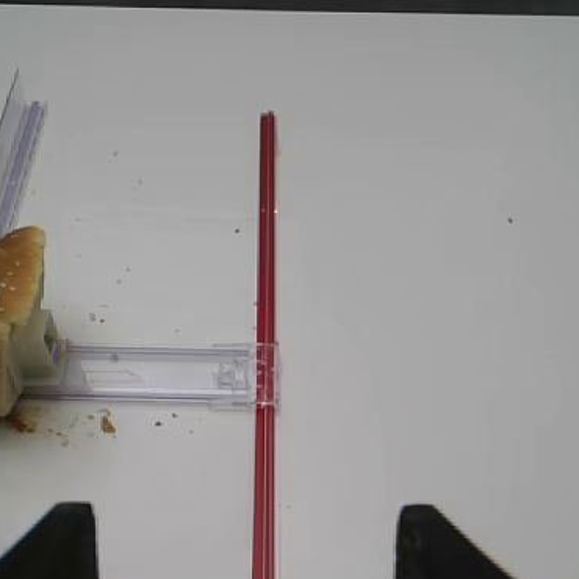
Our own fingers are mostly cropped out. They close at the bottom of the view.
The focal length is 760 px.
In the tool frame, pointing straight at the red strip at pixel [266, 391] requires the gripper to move down.
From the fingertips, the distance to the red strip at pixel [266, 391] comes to 28.3 centimeters.
